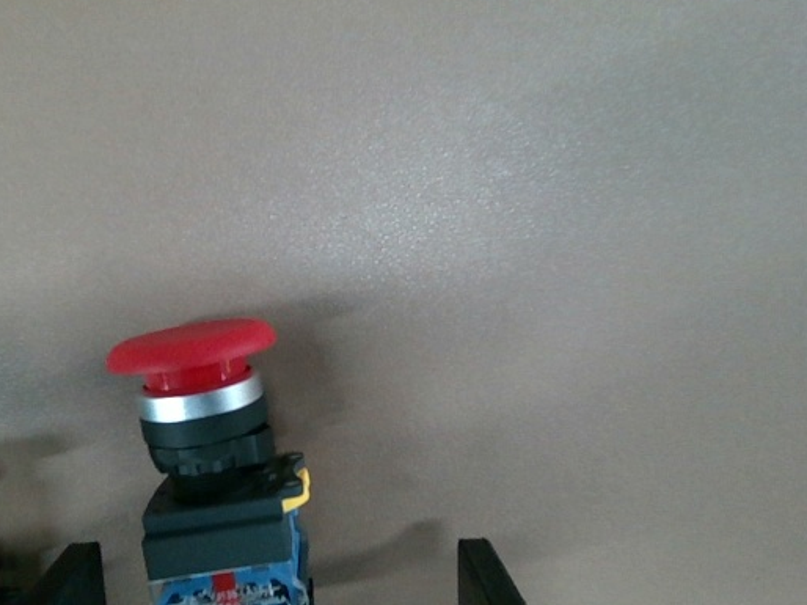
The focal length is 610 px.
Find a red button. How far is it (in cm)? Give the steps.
Pixel: (193, 359)
Endpoints: (118, 373), (274, 342)
Apparent size = sqrt((274 - 118)^2 + (373 - 342)^2) = 159 px
Physical size ≈ 3.6 cm
Distance from the camera = focal length * physical size / apparent size = 610 * 3.6 / 159 = 13.8 cm
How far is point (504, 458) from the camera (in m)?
0.164
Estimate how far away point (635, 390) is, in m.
0.163
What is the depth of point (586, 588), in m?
0.167
